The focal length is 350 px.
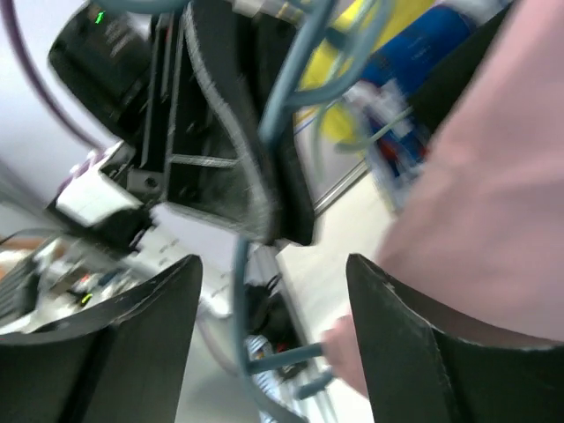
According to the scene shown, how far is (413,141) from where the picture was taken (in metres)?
0.394

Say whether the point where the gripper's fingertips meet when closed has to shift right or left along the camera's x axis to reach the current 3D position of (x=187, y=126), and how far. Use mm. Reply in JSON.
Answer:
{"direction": "left", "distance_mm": 40}

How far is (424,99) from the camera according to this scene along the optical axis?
289 millimetres

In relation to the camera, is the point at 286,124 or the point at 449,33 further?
the point at 449,33

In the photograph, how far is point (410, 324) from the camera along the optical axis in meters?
0.079

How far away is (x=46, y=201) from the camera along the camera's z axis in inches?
29.91

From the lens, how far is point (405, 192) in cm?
44.6

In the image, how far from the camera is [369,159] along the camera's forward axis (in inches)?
16.94

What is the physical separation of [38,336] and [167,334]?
0.140 ft

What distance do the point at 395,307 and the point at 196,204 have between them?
0.096 metres

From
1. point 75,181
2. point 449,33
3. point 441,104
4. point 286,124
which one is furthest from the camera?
point 75,181

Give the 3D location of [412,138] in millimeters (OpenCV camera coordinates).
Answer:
(149, -86, 392)

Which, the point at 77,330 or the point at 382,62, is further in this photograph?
the point at 382,62

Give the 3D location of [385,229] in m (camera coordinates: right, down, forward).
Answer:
(0.203, 0.030, 0.677)

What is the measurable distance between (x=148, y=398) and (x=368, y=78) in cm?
36.4

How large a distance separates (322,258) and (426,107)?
1.637 feet

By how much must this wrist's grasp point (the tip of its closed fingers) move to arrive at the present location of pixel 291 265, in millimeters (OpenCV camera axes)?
(26, 100, 663)

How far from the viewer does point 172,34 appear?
16.1 centimetres

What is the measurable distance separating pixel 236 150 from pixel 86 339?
0.274 feet

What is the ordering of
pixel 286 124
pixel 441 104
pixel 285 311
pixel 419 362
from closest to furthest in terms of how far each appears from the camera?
1. pixel 419 362
2. pixel 286 124
3. pixel 441 104
4. pixel 285 311

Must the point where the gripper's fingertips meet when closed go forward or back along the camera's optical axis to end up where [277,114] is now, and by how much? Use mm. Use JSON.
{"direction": "back", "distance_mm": 21}

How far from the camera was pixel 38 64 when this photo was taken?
0.643m

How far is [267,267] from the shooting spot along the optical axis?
87.2 centimetres

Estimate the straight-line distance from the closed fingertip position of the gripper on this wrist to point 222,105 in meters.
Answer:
0.067

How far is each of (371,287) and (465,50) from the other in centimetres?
26.5

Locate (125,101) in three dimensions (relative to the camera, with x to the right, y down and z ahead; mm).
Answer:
(-104, -75, 229)

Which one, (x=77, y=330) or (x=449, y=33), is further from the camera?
(x=449, y=33)
